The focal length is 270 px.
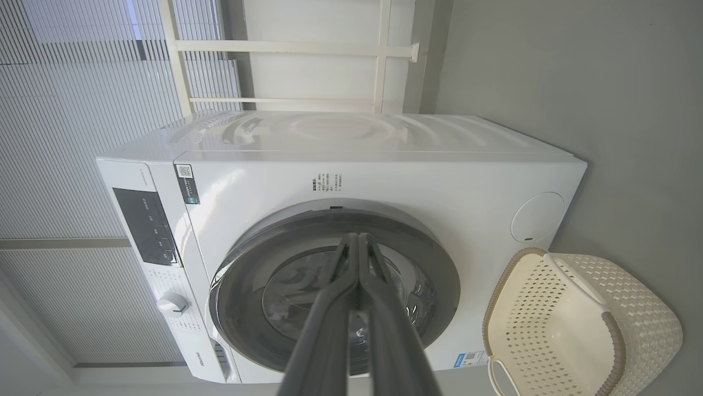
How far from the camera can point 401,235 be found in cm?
39.3

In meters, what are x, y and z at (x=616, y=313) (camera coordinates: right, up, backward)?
(0.304, -0.132, -0.292)

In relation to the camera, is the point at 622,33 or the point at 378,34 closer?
the point at 622,33

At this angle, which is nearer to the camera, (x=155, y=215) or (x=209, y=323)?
(x=155, y=215)

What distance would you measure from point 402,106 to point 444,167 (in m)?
0.816

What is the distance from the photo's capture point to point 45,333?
1602mm

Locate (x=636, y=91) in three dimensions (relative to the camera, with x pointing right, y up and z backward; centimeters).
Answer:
(41.8, 15.2, -37.0)

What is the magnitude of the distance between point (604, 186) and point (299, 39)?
3.339 ft

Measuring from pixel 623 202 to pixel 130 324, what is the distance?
7.416 ft

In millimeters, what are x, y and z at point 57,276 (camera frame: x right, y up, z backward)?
(-1592, -438, -1423)

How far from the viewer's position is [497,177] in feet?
1.348

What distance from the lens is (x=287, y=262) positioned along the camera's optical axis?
1.482 feet

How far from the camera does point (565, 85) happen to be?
0.497m

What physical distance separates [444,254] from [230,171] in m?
0.339

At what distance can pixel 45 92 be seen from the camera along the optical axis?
3.390 ft

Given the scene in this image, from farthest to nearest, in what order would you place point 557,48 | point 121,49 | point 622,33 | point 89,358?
point 89,358, point 121,49, point 557,48, point 622,33

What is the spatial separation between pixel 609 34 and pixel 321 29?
2.853ft

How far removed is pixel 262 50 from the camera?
38.93 inches

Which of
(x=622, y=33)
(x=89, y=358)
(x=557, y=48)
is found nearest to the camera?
(x=622, y=33)

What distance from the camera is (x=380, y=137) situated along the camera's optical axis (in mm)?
501

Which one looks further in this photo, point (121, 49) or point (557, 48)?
point (121, 49)

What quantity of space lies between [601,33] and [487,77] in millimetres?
334

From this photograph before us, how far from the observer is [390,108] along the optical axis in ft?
3.714
